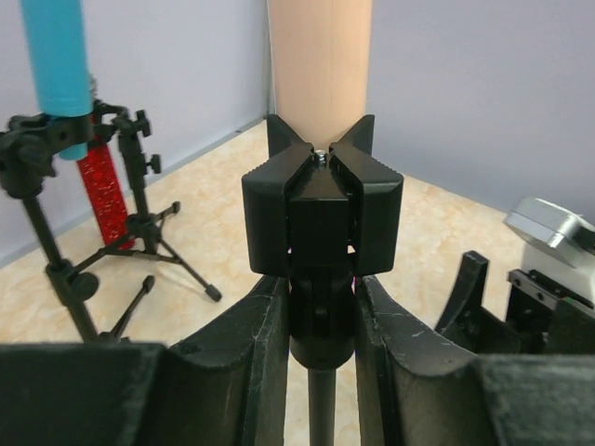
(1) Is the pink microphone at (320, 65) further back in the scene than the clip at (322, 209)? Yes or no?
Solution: Yes
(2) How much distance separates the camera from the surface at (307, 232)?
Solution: About 0.101 m
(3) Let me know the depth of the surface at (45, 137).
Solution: About 0.266 m
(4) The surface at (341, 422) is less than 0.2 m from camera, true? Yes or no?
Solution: No
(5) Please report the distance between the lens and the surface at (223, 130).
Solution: About 0.827 m
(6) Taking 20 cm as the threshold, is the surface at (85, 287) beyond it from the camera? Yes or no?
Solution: Yes
